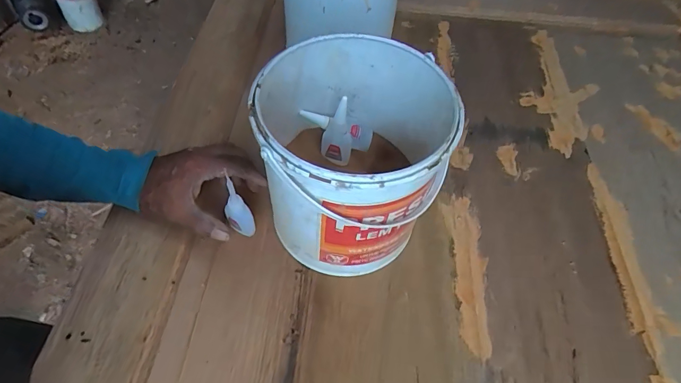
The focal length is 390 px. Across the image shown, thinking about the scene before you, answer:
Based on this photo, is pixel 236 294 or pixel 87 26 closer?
pixel 236 294

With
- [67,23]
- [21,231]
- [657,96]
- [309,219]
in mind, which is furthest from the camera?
[67,23]

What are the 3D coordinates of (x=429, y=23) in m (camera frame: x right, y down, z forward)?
(0.162, -0.308, 0.704)

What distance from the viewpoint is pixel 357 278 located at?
17.29 inches

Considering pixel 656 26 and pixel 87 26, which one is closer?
pixel 656 26

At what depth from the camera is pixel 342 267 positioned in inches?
16.63

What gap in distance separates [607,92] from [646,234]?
276 mm

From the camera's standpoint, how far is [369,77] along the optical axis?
1.373 ft

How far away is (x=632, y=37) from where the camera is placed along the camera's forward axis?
76.2 cm

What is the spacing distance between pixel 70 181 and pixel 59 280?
1.155 metres

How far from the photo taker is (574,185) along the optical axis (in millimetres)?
532

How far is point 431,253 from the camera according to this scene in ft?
1.505

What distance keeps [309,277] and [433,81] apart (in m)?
0.248

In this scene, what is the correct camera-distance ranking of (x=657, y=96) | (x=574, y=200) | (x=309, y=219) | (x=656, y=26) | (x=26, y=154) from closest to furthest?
(x=309, y=219) < (x=26, y=154) < (x=574, y=200) < (x=657, y=96) < (x=656, y=26)

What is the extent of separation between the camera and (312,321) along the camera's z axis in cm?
41.3

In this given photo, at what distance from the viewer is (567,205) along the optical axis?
1.674ft

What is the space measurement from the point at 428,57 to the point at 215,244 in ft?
0.998

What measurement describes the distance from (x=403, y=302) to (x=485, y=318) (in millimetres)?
93

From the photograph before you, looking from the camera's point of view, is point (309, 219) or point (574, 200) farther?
point (574, 200)

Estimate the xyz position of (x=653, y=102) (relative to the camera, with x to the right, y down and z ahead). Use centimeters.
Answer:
(53.1, -15.2, 65.7)

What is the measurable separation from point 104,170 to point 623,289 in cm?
60.6

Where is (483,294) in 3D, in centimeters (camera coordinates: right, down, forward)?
(16.2, 11.7, 44.1)

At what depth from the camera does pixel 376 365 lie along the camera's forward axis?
1.280 feet
